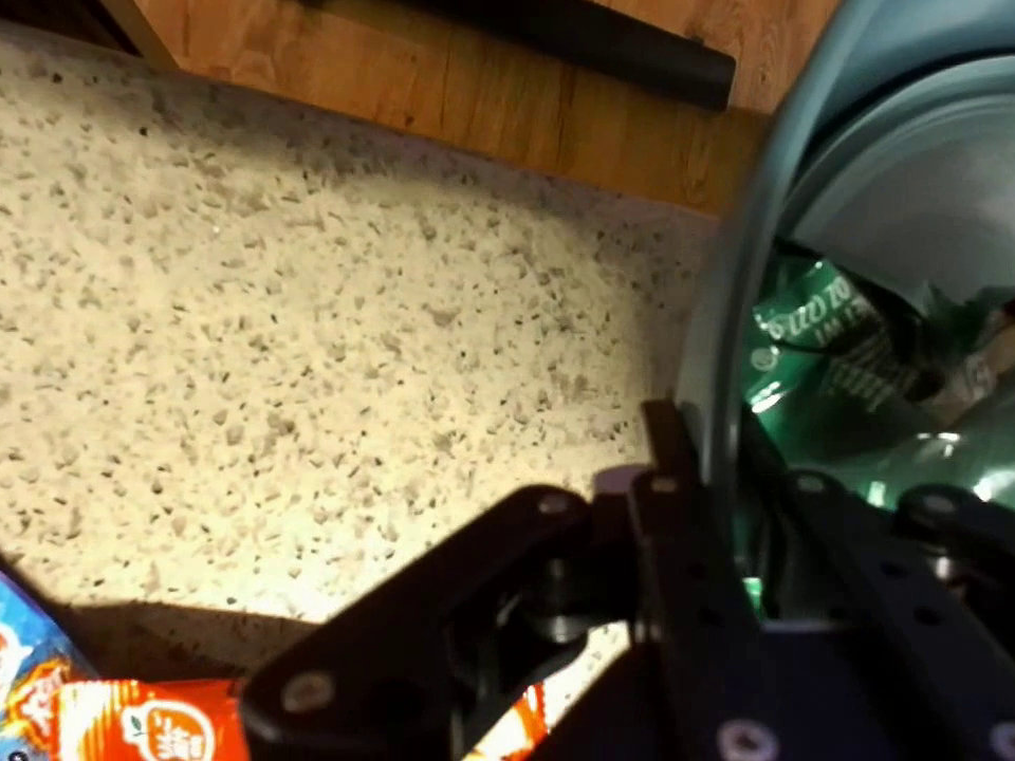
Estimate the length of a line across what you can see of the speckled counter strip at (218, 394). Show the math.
Real size ≈ 16.8 cm
Edges: (142, 669), (298, 107)
Size in pixels = √((298 − 142)² + (669 − 107)²) = 583 px
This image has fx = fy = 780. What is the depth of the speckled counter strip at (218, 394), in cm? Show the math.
Distance = focal length × real size ÷ size in pixels = 780 × 16.8 ÷ 583 = 22.5 cm
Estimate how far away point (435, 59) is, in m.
1.04
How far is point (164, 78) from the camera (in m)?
0.22
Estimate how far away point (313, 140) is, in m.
0.23
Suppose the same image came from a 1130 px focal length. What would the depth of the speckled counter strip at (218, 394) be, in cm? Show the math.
Distance = focal length × real size ÷ size in pixels = 1130 × 16.8 ÷ 583 = 32.6 cm
